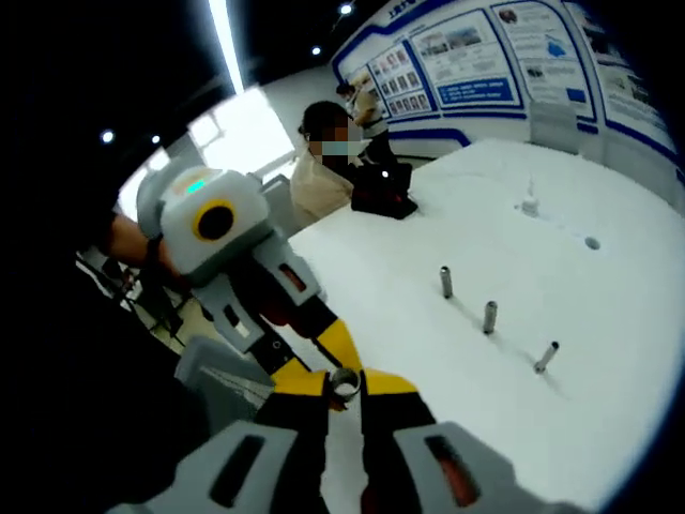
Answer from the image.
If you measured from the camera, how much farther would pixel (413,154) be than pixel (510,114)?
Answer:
189 cm
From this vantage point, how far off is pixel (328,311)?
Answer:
14 cm
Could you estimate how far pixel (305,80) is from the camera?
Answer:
323 cm
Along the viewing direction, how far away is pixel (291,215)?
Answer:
122 cm
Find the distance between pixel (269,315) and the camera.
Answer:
17 cm
